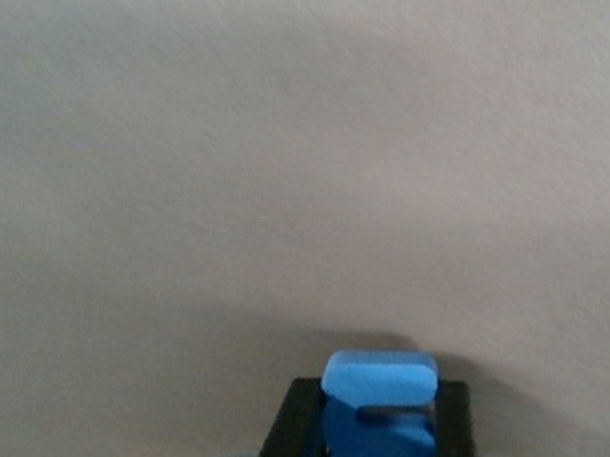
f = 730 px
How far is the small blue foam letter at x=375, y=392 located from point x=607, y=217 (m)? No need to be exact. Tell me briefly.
The distance is about 0.06 m.

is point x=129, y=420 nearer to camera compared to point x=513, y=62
no

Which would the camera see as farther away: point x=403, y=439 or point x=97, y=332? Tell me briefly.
Point x=97, y=332 is more distant.

